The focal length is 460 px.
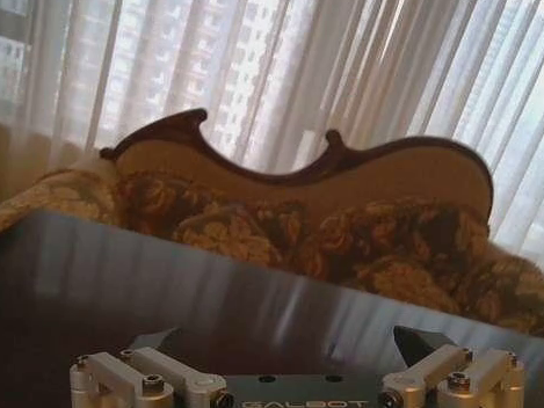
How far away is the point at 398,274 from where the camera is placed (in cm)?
164.0

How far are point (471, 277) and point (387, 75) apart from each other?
1228 millimetres

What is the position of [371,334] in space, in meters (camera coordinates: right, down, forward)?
(0.133, 0.175, 0.603)

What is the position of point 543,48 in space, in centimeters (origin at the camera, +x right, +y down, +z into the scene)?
(148.3, -85.1, 254.9)

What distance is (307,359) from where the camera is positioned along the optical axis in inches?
19.38

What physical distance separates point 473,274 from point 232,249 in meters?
0.964

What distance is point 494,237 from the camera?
8.966 ft

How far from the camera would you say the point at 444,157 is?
1.962 m

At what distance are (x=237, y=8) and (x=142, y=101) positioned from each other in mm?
671

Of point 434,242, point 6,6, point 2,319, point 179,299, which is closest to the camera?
point 2,319

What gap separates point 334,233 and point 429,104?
1252 mm

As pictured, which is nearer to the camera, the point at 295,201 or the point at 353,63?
the point at 295,201

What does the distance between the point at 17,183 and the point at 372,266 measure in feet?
6.381

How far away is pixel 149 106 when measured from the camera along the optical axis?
94.78 inches

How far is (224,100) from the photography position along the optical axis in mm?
2439

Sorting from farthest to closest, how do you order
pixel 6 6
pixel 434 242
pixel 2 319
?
pixel 6 6
pixel 434 242
pixel 2 319

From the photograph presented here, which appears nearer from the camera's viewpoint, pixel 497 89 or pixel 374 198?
pixel 374 198

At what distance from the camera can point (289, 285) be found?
0.669m

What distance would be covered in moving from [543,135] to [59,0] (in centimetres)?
269.9

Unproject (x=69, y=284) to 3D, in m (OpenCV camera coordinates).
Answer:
(-0.220, 0.087, 0.486)

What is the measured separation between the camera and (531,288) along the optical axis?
157.2 cm

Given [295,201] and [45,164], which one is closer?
[295,201]

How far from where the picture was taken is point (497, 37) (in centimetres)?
251.7
